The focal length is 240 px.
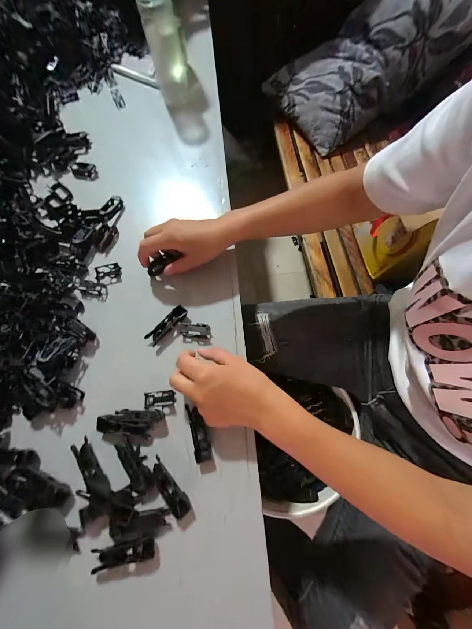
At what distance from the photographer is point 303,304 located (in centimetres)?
47.3

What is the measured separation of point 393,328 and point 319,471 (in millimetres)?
236

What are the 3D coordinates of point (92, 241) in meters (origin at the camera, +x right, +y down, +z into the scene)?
(-0.238, -0.120, 0.395)

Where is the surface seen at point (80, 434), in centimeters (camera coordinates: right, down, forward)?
(-19.3, 15.0, 29.7)

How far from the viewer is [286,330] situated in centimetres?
44.6

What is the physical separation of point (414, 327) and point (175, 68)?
679 mm

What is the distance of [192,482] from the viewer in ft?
0.91

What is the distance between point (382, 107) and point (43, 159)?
0.92 metres

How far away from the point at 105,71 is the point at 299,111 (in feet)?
1.86

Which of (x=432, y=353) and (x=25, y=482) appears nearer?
(x=432, y=353)

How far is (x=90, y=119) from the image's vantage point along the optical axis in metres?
0.50

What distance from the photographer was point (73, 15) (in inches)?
21.91

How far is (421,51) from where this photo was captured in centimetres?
65.6

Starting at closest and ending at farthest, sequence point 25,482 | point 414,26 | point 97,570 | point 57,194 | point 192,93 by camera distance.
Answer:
point 97,570 < point 25,482 < point 57,194 < point 192,93 < point 414,26

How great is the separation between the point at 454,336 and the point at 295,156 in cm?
76.3

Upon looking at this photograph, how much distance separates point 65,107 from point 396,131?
928mm

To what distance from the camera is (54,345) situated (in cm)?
30.7

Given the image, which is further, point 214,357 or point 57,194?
point 57,194

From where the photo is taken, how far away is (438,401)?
235 mm

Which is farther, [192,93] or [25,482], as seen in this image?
[192,93]

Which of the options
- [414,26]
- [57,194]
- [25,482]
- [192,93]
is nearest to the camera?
[25,482]

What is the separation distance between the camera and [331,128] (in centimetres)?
73.8

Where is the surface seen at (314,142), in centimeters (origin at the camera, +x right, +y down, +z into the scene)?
(24.9, -54.6, 75.8)
